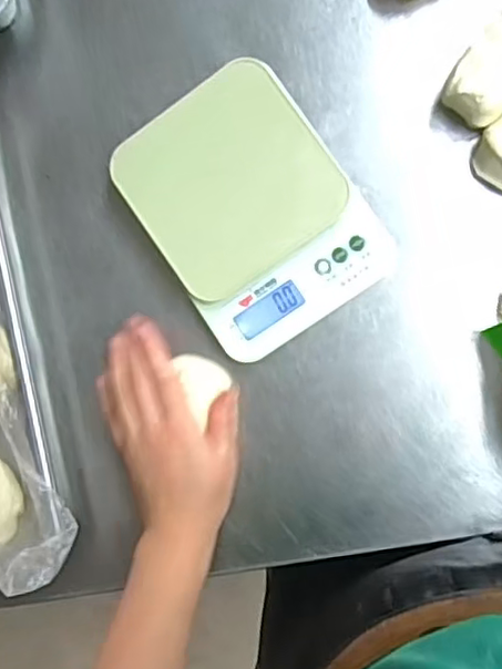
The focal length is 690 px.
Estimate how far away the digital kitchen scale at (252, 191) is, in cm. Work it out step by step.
Opposite edges: (179, 98), (325, 316)
Physical size ≈ 19.5 cm
Size in the image = √((325 − 179)² + (316 − 98)²) = 262 px
Depth = focal length × physical size ÷ size in the image = 690 × 19.5 ÷ 262 = 51.4 cm
